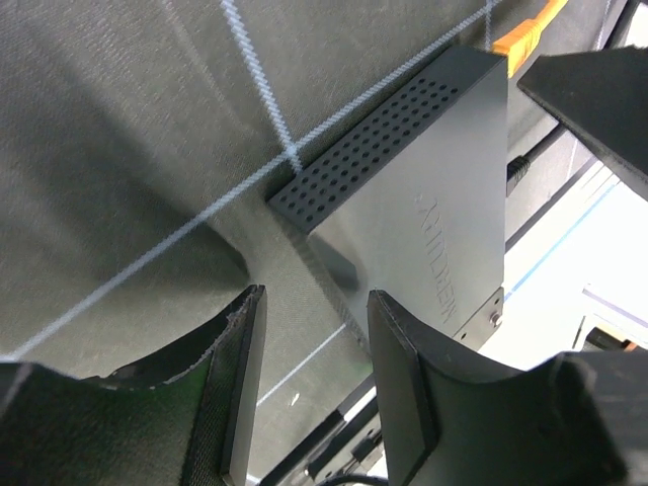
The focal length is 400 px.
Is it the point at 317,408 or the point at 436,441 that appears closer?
the point at 436,441

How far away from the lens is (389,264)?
160 mm

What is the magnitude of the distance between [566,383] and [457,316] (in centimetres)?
21.1

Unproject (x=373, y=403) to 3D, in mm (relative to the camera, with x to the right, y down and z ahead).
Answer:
(34, 111, 278)

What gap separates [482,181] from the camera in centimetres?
17.5

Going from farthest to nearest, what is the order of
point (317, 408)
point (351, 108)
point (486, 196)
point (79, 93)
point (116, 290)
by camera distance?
point (317, 408), point (486, 196), point (351, 108), point (116, 290), point (79, 93)

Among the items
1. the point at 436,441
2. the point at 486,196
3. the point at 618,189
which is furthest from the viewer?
the point at 618,189

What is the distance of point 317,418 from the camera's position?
0.25 m

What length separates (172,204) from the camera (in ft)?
0.39

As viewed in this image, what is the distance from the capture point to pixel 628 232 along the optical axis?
451 millimetres

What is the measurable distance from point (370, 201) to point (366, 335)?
7.4cm

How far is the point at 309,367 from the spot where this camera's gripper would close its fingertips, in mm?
77

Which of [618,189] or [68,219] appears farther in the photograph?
[618,189]

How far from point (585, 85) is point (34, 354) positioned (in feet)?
0.69

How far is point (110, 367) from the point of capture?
0.13m

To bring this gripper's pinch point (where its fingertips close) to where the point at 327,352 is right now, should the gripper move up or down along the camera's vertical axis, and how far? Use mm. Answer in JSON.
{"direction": "down", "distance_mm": 40}

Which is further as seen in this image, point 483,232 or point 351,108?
point 483,232

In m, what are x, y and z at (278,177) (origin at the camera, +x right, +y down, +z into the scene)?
(-0.016, -0.023, 0.137)

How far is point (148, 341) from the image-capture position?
137mm

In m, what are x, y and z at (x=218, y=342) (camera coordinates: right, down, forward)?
(-0.025, 0.022, 0.091)

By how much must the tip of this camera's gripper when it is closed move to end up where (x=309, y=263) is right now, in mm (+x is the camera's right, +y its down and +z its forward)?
(-3, -10, 19)

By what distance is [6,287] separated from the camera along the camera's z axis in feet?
0.33

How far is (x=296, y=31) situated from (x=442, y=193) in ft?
0.27

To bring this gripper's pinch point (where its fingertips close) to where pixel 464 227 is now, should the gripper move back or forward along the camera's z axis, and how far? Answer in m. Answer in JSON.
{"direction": "forward", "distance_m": 0.036}

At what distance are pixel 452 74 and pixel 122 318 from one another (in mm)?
142

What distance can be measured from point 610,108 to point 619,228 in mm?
388

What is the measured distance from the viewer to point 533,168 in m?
0.26
